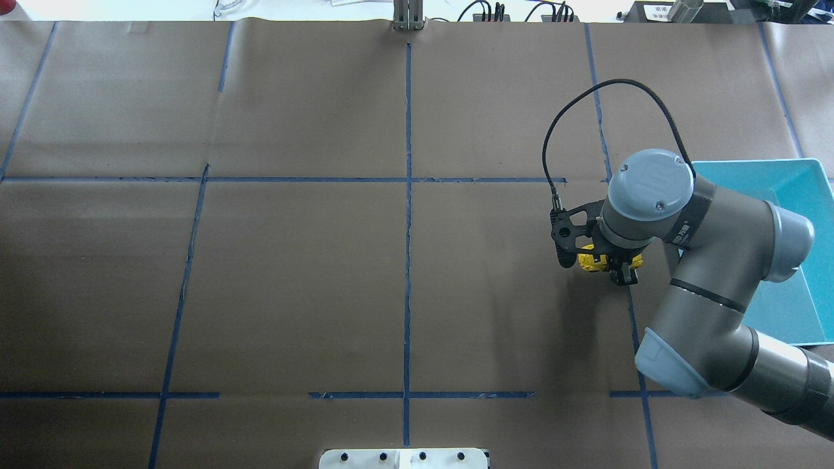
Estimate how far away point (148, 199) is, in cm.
88.0
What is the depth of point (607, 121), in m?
0.945
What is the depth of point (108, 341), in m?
0.786
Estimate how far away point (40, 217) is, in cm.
85.8
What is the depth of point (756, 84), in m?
0.984
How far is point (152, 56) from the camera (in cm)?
99.6
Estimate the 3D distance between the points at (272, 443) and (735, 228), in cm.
70.3
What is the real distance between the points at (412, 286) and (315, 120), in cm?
40.4
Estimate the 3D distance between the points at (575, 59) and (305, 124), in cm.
60.4
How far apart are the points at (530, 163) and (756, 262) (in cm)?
50.0
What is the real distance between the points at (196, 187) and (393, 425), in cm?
58.4
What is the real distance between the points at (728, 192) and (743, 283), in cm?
9.5
